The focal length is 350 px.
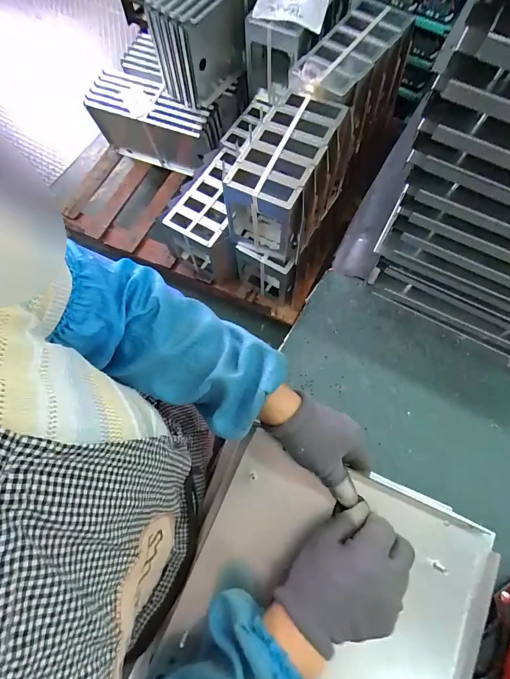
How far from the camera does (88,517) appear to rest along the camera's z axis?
0.639 feet

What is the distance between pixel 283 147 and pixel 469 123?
0.603 m

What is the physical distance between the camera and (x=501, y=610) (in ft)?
1.406

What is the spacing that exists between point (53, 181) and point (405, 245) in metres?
1.756

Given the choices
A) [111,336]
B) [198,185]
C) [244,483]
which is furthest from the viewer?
[198,185]

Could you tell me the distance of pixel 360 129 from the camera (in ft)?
3.477

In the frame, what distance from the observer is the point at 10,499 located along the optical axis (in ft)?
0.532

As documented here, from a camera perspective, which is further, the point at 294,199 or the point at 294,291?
the point at 294,291

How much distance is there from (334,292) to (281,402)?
0.296 meters

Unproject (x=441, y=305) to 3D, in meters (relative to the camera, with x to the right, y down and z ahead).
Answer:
(0.279, -0.051, 0.526)

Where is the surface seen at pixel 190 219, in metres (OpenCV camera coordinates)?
(-0.194, -0.361, 1.052)

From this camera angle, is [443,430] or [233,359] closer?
[233,359]

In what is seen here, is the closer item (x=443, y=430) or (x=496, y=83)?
(x=496, y=83)

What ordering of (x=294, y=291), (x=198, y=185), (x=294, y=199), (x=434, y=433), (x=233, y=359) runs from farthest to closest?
1. (x=294, y=291)
2. (x=198, y=185)
3. (x=294, y=199)
4. (x=434, y=433)
5. (x=233, y=359)

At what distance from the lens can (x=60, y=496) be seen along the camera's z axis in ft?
0.596

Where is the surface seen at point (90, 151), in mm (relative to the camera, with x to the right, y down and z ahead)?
(-700, -801, 1495)

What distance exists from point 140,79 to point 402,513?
1.442 meters

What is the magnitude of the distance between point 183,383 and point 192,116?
1.097 m

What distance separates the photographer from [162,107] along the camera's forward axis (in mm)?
1156

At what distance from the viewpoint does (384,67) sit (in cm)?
99.0

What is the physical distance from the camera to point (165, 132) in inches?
45.93

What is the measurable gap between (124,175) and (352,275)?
131.6cm

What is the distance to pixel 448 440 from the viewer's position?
495 mm
